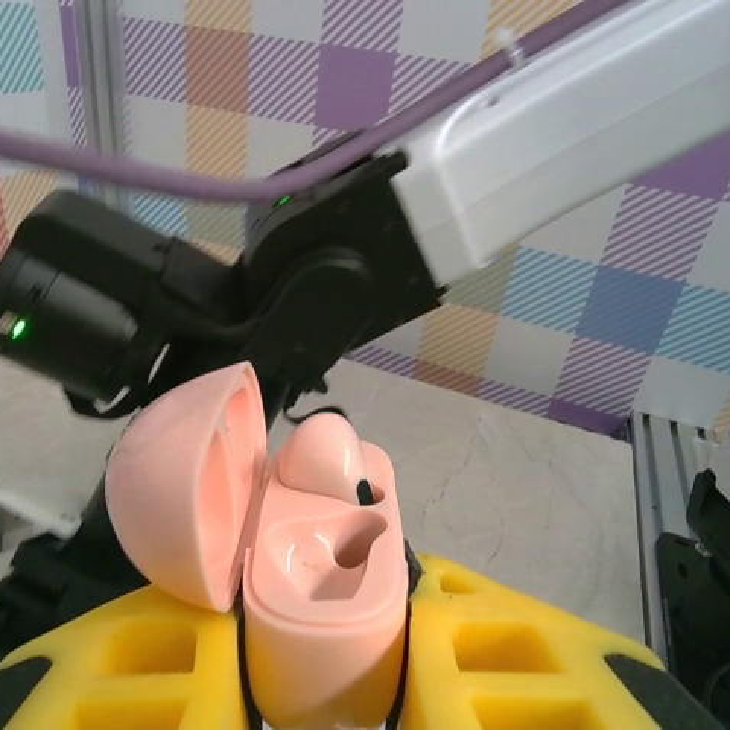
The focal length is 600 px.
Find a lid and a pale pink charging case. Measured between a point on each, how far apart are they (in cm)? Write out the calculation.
Lid: at (186, 464), depth ≈ 6.7 cm
Pale pink charging case: at (206, 520), depth ≈ 7.1 cm
Offset across the image ≈ 0.7 cm
Depth offset = 7.1 - 6.7 = 0.4 cm
Total distance = √(offset across the image² + depth offset²) = √(0.7² + 0.4²) = 0.8 cm
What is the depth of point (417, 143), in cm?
19.8
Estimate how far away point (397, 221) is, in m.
0.20
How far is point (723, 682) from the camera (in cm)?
39.5
